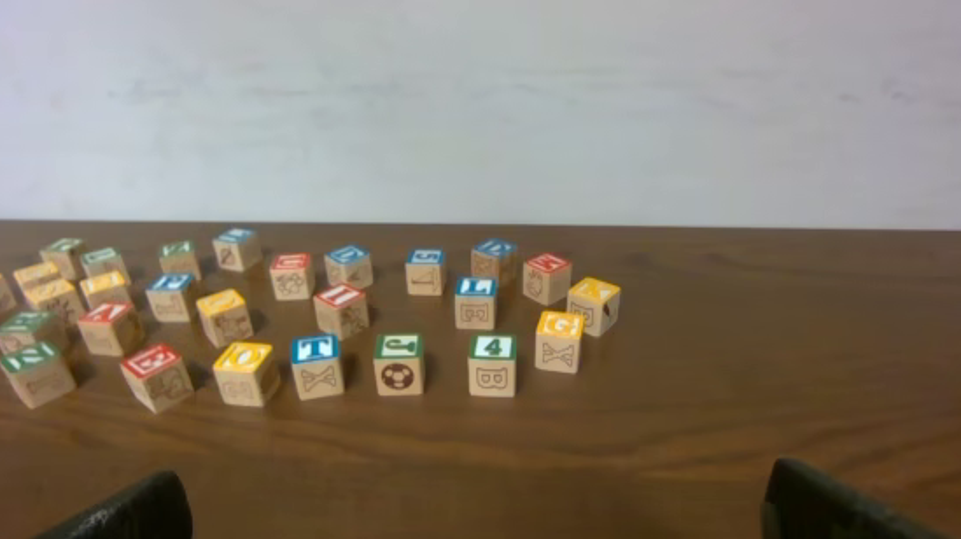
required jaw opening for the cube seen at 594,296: 39 millimeters.
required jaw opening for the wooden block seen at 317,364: 31 millimeters.
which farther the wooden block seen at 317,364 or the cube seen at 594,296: The cube.
